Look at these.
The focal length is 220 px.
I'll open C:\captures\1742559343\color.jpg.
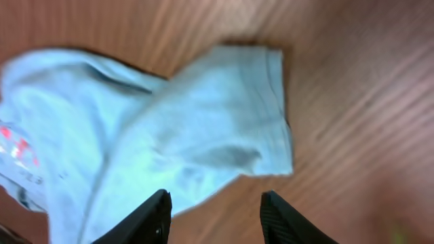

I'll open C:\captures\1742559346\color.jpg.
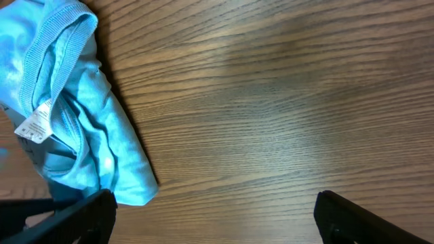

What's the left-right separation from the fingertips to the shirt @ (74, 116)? 0.142 m left
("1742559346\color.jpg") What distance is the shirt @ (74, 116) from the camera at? about 0.219 m
